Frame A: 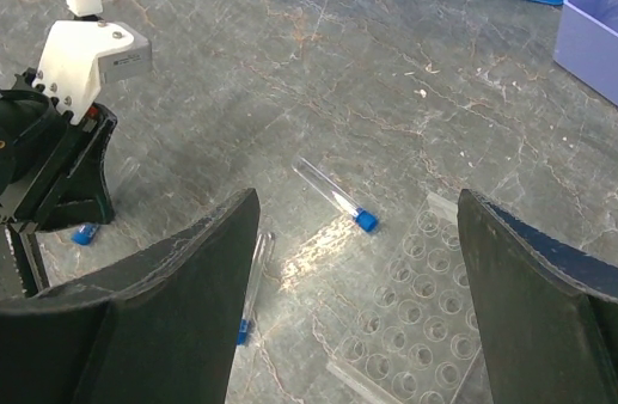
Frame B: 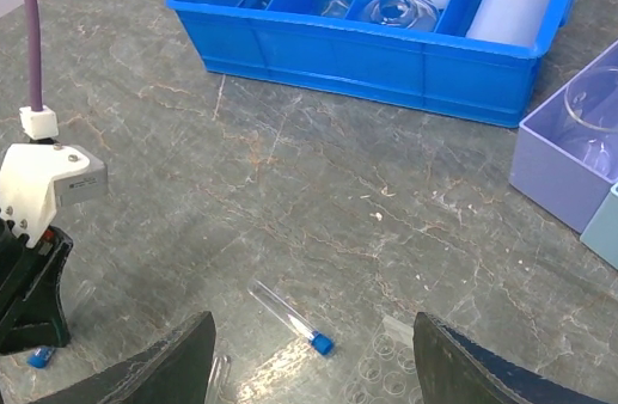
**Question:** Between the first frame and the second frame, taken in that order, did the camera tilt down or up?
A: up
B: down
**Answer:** A

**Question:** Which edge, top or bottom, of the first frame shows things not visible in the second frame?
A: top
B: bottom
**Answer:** B

